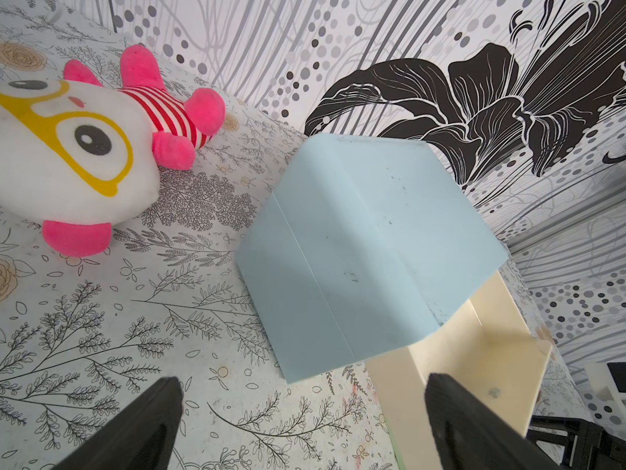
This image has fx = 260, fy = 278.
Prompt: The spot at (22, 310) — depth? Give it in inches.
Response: 6.8

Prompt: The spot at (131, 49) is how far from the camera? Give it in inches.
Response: 10.1

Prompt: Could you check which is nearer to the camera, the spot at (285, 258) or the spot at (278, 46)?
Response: spot at (285, 258)

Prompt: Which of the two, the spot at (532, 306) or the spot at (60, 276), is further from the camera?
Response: spot at (532, 306)

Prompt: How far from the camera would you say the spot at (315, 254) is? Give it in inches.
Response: 7.0

